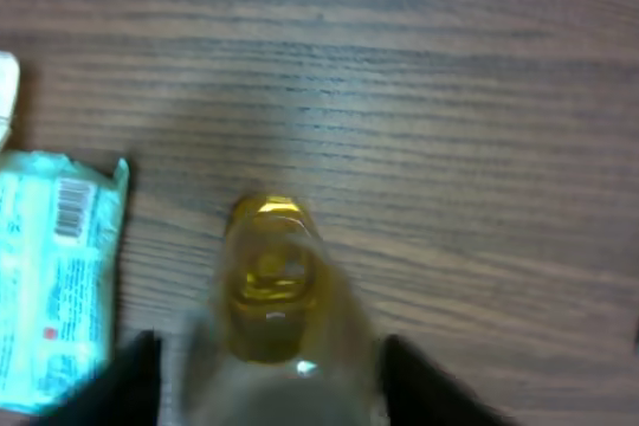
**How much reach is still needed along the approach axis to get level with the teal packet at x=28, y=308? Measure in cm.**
7 centimetres

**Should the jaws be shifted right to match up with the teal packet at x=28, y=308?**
no

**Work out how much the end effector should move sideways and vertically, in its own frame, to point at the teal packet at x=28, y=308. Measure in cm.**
left 12 centimetres and down 4 centimetres

